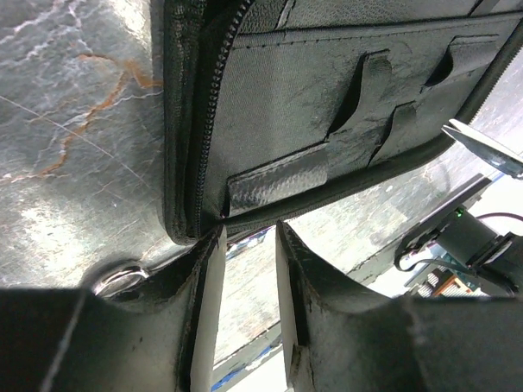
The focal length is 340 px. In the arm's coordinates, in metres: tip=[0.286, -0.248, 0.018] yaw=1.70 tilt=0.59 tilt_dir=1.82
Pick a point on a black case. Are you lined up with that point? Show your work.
Black case: at (307, 96)
Where the gripper would land: (247, 227)
Gap right in the image ≈ 0.026 m
Gap up in the image ≈ 0.056 m
Image right, in the arm's axes = (cos(yaw), sin(yaw)) = (cos(1.70), sin(1.70)) = (-0.129, 0.992)
Image up, in the arm's axes = (-sin(yaw), cos(yaw)) = (-0.992, -0.129)
Move = gap right · image right + gap up · image up = 0.026 · (-0.129, 0.992) + 0.056 · (-0.992, -0.129) = (-0.059, 0.019) m
Goal = tip + move = (0.286, -0.248) + (-0.059, 0.019) = (0.227, -0.229) m
Length of the move = √((-0.059)² + 0.019²) = 0.062 m
Lined up (within 0.02 m)? 0.062 ≥ 0.02, so no
